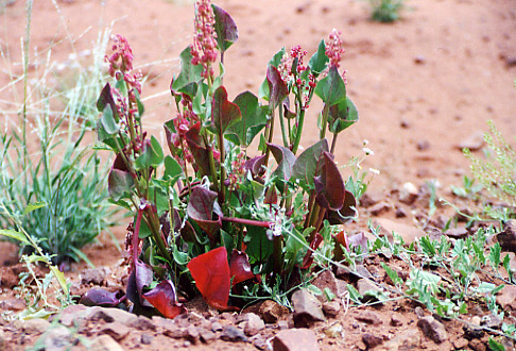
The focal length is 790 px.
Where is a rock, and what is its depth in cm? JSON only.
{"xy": [399, 230], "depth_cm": 128.8}
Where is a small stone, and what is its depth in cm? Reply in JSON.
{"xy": [306, 308], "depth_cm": 95.4}
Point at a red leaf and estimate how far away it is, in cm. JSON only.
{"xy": [212, 277], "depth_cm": 97.1}
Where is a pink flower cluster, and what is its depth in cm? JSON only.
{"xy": [297, 72], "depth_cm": 102.1}
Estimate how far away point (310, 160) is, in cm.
95.9
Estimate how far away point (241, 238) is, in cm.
102.9
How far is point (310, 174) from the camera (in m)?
0.969
